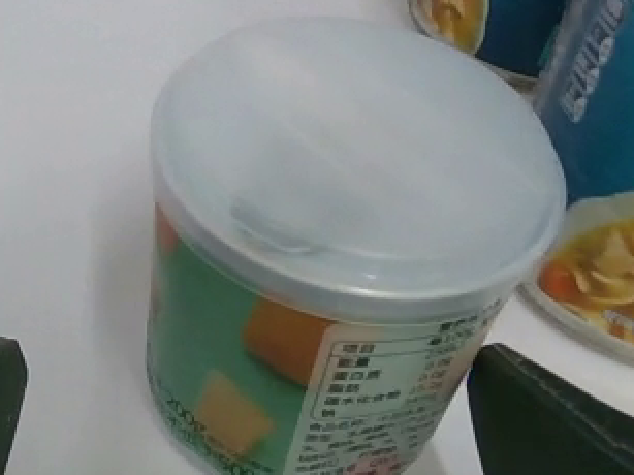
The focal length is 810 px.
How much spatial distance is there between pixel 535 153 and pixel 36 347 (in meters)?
0.108

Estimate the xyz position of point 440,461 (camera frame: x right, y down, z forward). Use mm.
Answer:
(26, 47, 168)

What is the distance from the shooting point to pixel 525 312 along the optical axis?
0.204 m

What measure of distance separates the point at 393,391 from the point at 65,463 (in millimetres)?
68

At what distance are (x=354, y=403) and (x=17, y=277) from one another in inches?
3.58

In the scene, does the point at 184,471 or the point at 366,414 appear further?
the point at 184,471

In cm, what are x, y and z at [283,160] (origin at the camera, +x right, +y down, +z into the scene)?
(-0.5, -1.2, 12.2)

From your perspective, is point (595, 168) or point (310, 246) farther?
point (595, 168)

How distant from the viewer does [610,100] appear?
0.548ft

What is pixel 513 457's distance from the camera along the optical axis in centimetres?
12.6

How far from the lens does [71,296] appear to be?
179 millimetres

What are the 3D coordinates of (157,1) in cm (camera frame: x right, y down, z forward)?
(-5.2, -7.7, 26.2)

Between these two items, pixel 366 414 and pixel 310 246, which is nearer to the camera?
pixel 310 246

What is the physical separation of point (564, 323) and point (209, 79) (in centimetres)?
11.3

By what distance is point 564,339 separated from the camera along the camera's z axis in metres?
0.200

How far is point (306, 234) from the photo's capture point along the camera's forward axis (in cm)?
11.3

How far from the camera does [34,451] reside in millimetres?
153

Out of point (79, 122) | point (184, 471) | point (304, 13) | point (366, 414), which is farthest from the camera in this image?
point (304, 13)

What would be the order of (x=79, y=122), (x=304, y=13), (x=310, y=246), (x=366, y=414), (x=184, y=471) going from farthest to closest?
(x=304, y=13) > (x=79, y=122) > (x=184, y=471) > (x=366, y=414) > (x=310, y=246)

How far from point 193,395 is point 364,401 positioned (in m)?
0.033

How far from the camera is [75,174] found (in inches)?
8.06

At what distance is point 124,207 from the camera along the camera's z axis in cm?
20.0

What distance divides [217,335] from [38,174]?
0.098 m
